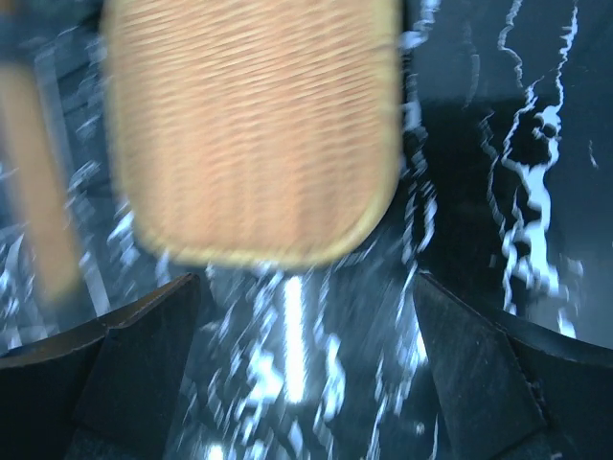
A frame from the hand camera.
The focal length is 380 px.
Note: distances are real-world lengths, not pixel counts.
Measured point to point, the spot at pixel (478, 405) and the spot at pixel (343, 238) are 122 millimeters apart.
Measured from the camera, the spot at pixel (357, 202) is 204 millimeters away.
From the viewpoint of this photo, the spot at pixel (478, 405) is 93 millimeters away.
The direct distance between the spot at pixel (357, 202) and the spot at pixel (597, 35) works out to 132 millimeters.
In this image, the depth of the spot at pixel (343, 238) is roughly 206 millimeters.
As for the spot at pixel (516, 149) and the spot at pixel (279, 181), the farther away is the spot at pixel (279, 181).
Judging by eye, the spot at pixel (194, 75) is 251 millimeters from the camera.
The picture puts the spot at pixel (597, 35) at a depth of 169 millimeters.
